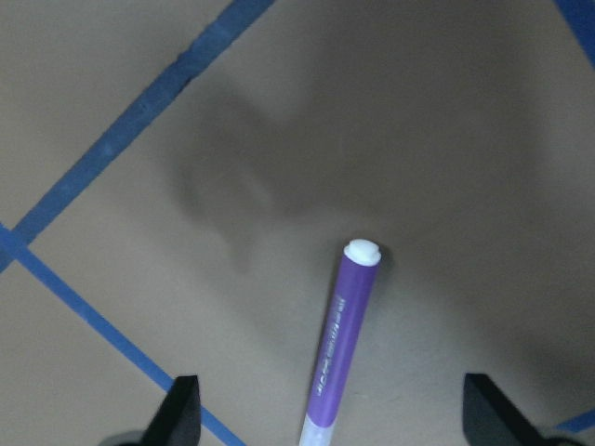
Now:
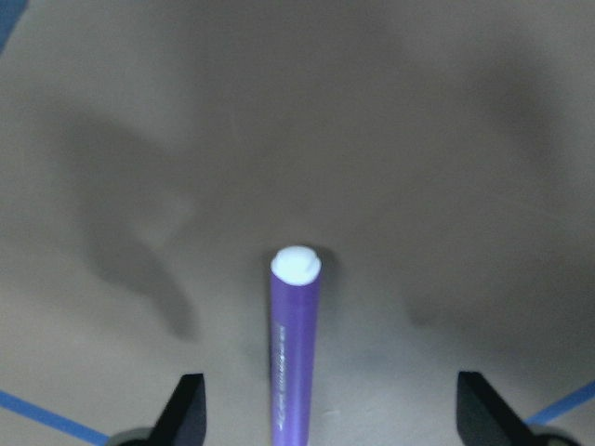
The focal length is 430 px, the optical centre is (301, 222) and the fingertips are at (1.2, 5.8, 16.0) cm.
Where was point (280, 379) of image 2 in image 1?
[330, 346]
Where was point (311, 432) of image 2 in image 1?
[342, 405]
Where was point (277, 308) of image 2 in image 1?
[341, 283]
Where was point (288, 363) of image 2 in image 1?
[339, 333]
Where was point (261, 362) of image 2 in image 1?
[314, 334]
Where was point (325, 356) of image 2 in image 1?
[366, 340]
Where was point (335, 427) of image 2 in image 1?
[361, 411]
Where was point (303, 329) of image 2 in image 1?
[358, 305]
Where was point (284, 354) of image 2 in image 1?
[339, 323]
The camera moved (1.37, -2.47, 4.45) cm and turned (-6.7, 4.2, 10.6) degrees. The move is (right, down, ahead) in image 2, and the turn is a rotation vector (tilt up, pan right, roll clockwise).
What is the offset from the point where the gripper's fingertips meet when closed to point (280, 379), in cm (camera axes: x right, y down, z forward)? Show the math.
Same point in image 1: (330, 346)
Lens distortion: small
Without the rotation = (330, 346) rotated by (6.7, -4.2, -10.6) degrees = (315, 289)
Disparity in y = 289 - 379 = -90 px
Pixels from centre = 289 - 222 = 67 px
Depth = (focal length * move down - pixels from centre * move ahead) / disparity = (430 * (-2.47) - 67 * 4.45) / (-90) = (-1062.1 - 298.15) / (-90) = -1360.25 / (-90) = 15.1 cm
Right of the camera = (x - centre x) * depth / focal length = (280 - 301) * 15.1 / 430 = -0.7 cm
Down from the camera = (y - centre y) * depth / focal length = (379 - 222) * 15.1 / 430 = 5.5 cm
Offset = (right, down, depth) - fingertips = (-0.7, 5.5, 15.1) - (1.2, 5.8, 16.0) = (-1.9, -0.3, -0.9) cm
Would the fingertips close on that exact spot? yes
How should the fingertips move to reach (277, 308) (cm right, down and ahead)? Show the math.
Same point in image 1: (341, 283)
Lens distortion: small
Without the rotation = (341, 283) rotated by (6.7, -4.2, -10.6) degrees = (315, 227)
Disparity in y = 227 - 308 = -81 px
Pixels from centre = 227 - 222 = 5 px
Depth = (focal length * move down - pixels from centre * move ahead) / disparity = (430 * (-2.47) - 5 * 4.45) / (-81) = (-1062.1 - 22.25) / (-81) = -1084.35 / (-81) = 13.4 cm
Right of the camera = (x - centre x) * depth / focal length = (277 - 301) * 13.4 / 430 = -0.7 cm
Down from the camera = (y - centre y) * depth / focal length = (308 - 222) * 13.4 / 430 = 2.7 cm
Offset = (right, down, depth) - fingertips = (-0.7, 2.7, 13.4) - (1.2, 5.8, 16.0) = (-1.9, -3.1, -2.6) cm
Would the fingertips close on that exact spot? no
